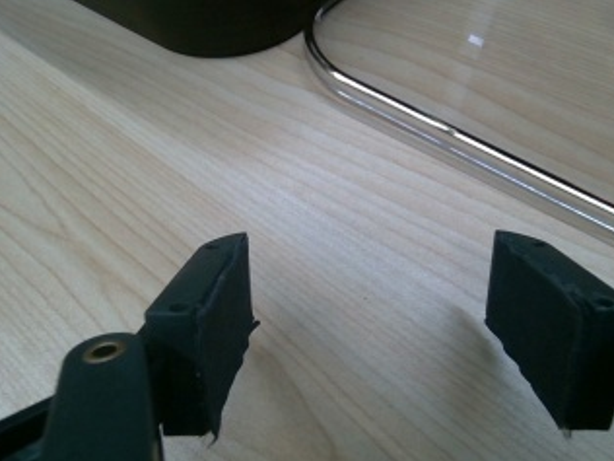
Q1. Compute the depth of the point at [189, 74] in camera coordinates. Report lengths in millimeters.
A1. about 171 millimetres

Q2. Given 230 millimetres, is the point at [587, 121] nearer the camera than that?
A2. yes

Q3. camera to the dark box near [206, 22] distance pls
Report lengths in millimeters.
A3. about 161 millimetres

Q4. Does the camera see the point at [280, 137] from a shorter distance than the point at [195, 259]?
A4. no

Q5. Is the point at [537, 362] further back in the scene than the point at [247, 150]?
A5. no

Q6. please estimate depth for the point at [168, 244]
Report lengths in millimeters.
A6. about 132 millimetres

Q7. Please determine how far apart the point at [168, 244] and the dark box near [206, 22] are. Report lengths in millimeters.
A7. about 87 millimetres

